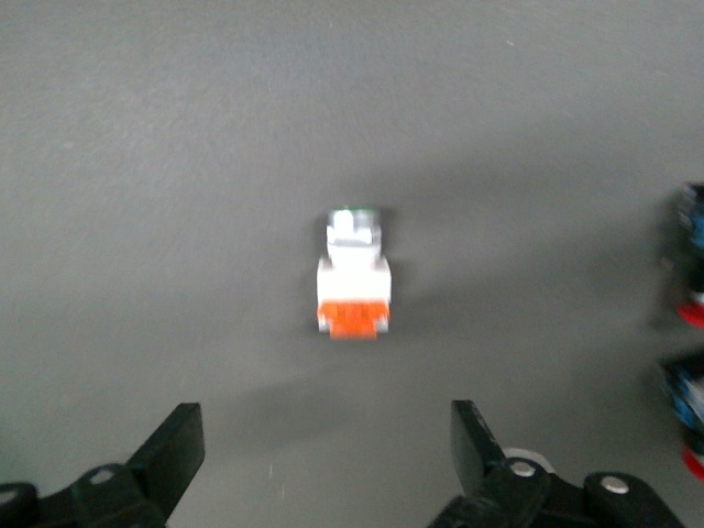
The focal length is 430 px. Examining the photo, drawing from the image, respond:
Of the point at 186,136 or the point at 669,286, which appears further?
the point at 669,286

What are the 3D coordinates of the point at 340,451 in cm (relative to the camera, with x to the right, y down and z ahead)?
(-1.0, 11.7, 27.3)

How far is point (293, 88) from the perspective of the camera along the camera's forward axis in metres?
0.214

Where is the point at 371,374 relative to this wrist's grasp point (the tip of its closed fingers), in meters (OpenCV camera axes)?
(0.020, 0.002, 0.094)

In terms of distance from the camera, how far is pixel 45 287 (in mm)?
239

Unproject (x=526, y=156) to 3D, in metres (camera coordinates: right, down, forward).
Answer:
(0.091, -0.059, 0.225)

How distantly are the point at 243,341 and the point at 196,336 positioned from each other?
2.8 cm

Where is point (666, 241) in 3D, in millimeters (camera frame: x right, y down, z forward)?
(176, -15, 239)

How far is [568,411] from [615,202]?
0.132m

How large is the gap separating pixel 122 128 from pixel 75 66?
1.36 inches

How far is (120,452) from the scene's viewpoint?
0.270m

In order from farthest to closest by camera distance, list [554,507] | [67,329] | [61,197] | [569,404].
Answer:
[569,404] > [67,329] > [61,197] > [554,507]

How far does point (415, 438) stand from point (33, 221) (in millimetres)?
255

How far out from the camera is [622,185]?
23.0cm

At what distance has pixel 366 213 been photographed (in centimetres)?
21.1

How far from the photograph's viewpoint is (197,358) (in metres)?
0.253

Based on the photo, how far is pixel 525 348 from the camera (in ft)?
0.839

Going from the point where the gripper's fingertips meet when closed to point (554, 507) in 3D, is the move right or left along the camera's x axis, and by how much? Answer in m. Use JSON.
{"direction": "right", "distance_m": 0.057}

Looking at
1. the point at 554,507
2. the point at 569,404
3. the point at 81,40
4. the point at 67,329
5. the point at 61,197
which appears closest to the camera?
the point at 554,507

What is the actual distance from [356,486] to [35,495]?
21.6cm

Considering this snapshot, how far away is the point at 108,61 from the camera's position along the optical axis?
0.208 meters

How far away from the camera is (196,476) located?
27.6 cm

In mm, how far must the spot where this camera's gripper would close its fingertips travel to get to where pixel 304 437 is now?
116

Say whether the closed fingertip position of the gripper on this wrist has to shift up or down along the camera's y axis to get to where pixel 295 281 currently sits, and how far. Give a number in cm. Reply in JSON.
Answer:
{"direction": "up", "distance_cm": 5.5}

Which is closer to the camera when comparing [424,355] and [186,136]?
[186,136]

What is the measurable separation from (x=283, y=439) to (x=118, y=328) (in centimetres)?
12.0

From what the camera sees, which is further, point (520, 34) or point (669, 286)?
point (669, 286)
